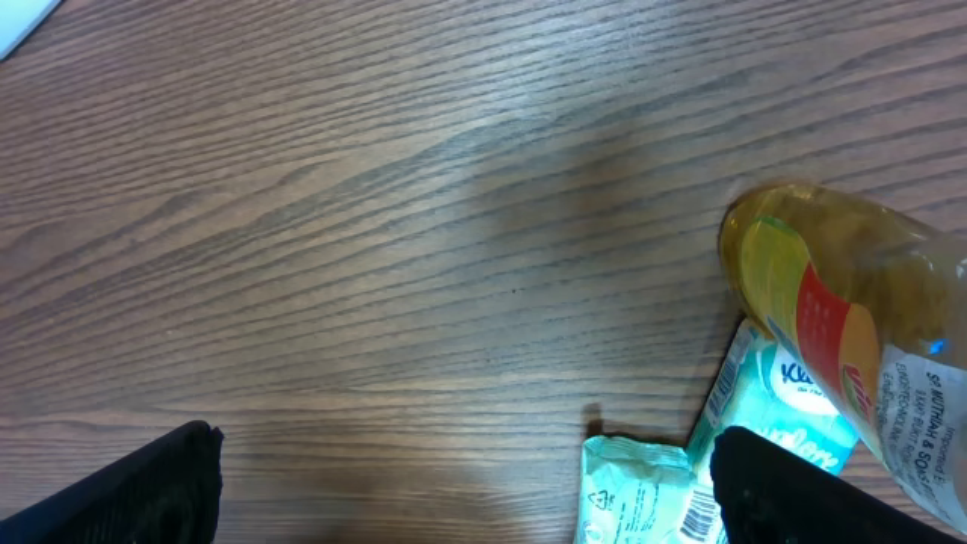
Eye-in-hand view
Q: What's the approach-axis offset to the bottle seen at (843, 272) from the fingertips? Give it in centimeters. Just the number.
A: 3.4
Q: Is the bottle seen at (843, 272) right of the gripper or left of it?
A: right
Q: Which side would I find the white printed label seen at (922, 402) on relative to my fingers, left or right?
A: right
